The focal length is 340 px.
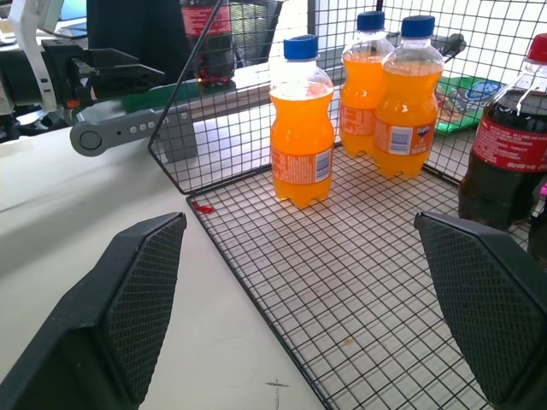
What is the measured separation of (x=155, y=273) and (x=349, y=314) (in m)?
0.201

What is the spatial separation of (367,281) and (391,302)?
2.5cm

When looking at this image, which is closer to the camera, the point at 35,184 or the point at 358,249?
the point at 358,249

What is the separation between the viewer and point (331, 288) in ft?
0.877

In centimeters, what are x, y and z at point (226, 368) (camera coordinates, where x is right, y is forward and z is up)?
(-2.9, 22.1, -11.0)

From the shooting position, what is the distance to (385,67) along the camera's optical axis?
33.7 centimetres

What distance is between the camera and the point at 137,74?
0.355m

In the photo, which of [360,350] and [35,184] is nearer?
[360,350]

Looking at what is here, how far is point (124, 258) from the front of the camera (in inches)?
2.69

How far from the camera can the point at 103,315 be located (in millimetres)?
57

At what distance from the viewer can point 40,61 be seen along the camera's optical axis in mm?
302

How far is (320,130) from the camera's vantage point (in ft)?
0.996

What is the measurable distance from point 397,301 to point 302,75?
196mm

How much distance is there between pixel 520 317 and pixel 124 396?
75 mm

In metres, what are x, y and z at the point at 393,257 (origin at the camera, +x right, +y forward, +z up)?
(0.106, 0.288, -0.047)

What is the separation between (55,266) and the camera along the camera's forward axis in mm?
307

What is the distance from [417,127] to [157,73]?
282 mm

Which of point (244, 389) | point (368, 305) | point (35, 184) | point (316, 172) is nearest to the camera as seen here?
point (244, 389)

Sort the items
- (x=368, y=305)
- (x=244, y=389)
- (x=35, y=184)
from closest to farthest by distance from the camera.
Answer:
(x=244, y=389) < (x=368, y=305) < (x=35, y=184)

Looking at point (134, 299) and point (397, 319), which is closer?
point (134, 299)

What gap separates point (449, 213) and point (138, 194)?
1.101 ft

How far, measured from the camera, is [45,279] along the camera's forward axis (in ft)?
0.967

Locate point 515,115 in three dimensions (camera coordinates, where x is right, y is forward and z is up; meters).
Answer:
(0.179, 0.243, 0.063)
